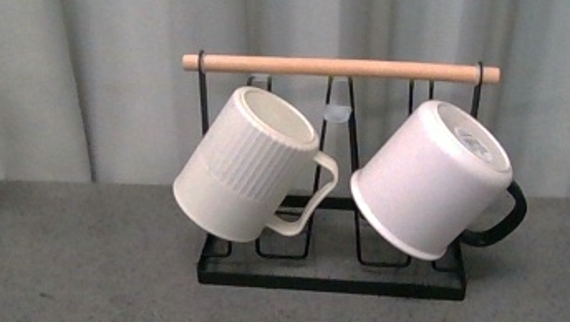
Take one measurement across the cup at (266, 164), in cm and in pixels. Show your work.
Real span ≈ 11.2 cm
Edges: (217, 234), (301, 115)
Span in the image = √((301 − 217)² + (234 − 115)²) = 146 px
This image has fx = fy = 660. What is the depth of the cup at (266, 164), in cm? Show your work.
Depth = focal length × real span ÷ span in the image = 660 × 11.2 ÷ 146 = 50.6 cm
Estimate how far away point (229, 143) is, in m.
0.480
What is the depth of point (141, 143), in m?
0.691
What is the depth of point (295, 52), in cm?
64.3
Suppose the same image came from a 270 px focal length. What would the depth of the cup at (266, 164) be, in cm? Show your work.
Depth = focal length × real span ÷ span in the image = 270 × 11.2 ÷ 146 = 20.7 cm
